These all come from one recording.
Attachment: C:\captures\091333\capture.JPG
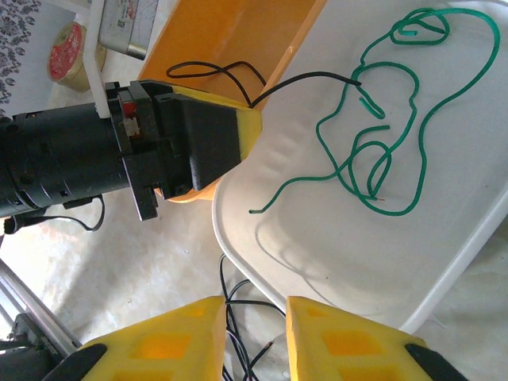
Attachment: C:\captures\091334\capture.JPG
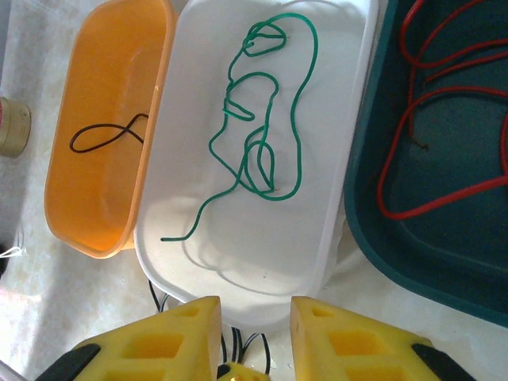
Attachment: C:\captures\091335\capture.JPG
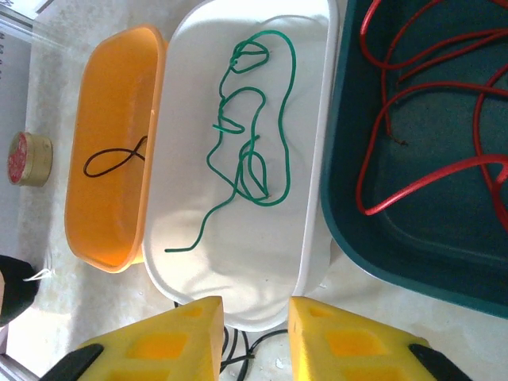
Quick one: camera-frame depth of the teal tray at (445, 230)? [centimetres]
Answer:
19.4 cm
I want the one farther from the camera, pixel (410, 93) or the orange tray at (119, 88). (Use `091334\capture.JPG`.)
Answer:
the orange tray at (119, 88)
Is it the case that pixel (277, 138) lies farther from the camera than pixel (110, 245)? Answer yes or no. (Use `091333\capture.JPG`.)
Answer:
no
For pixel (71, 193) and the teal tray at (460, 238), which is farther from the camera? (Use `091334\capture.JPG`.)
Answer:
pixel (71, 193)
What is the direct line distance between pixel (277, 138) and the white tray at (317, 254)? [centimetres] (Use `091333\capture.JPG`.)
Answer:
10.8 cm
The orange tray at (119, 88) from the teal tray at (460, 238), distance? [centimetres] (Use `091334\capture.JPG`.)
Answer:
38.6 cm
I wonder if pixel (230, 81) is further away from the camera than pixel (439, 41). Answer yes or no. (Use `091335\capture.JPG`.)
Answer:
yes
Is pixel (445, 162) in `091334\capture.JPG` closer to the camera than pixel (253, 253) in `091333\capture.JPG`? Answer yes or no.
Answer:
yes
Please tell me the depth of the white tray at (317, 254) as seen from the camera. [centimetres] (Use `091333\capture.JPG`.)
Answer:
25.9 cm
